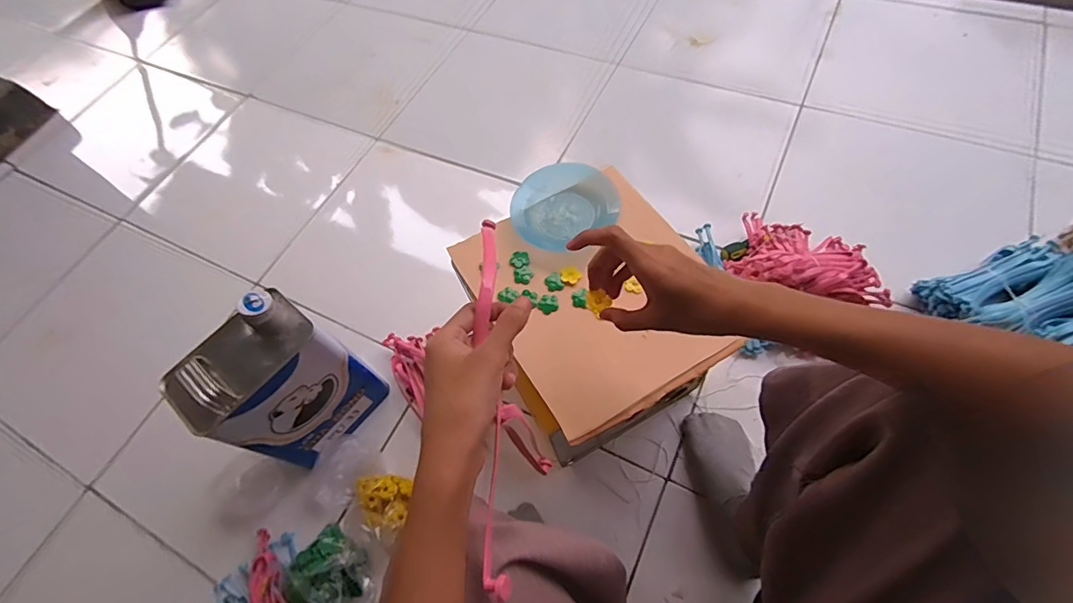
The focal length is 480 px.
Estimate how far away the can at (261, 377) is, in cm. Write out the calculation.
Endpoints: (240, 299), (363, 422)
True span ≈ 23.7 cm
Span in the image = √((363 − 240)² + (422 − 299)²) = 174 px
Distance = focal length × true span ÷ span in the image = 480 × 23.7 ÷ 174 = 65.4 cm
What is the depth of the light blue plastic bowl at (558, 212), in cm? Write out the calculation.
Endpoints: (509, 207), (621, 207)
True span ≈ 13.7 cm
Span in the image = 621 − 509 = 112 px
Distance = focal length × true span ÷ span in the image = 480 × 13.7 ÷ 112 = 58.7 cm
